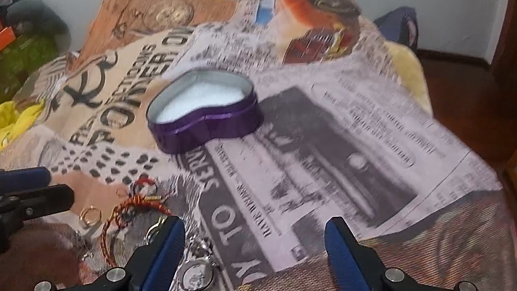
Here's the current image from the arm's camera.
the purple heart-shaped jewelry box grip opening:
9.6 centimetres
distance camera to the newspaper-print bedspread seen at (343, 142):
20.2 centimetres
